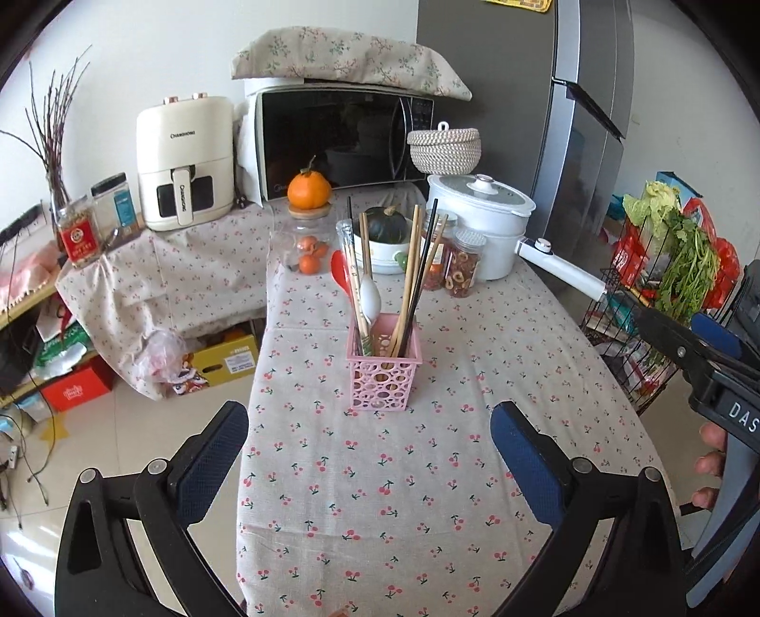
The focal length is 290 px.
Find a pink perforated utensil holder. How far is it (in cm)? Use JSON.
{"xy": [381, 382], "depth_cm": 31.5}
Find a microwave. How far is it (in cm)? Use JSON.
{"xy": [355, 129], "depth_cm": 56.5}
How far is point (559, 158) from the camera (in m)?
0.545
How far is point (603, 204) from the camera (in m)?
0.954
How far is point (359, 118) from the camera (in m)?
0.548
